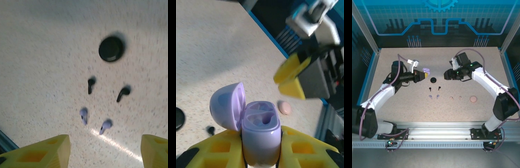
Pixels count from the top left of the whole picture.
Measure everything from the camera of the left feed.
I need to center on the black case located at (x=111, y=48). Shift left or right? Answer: Easy: right.
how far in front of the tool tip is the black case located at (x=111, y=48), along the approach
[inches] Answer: 7.6 in or so.
